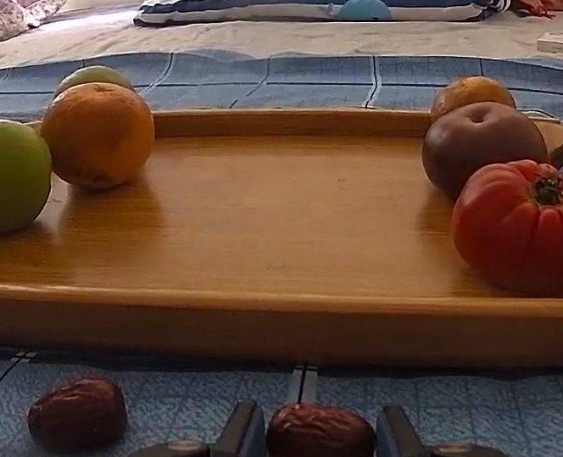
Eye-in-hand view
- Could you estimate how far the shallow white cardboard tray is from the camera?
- Shallow white cardboard tray not visible
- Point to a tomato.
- column 532, row 229
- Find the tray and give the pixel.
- column 244, row 309
